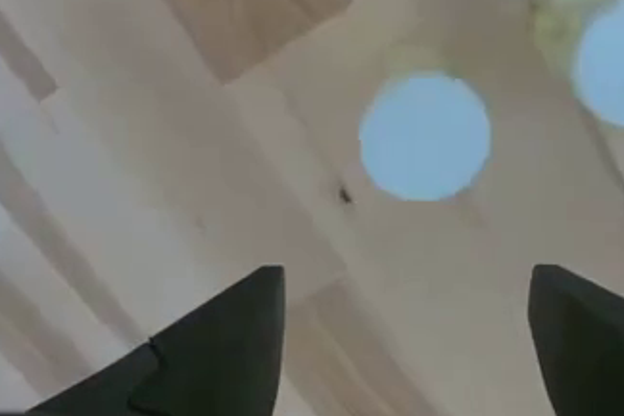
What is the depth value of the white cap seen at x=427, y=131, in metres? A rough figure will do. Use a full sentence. Along the camera's viewing axis, the white cap seen at x=427, y=131 is 0.13 m out.
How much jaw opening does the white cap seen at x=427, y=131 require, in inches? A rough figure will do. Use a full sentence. A gripper closing on the white cap seen at x=427, y=131 needs an opening of about 1 in.
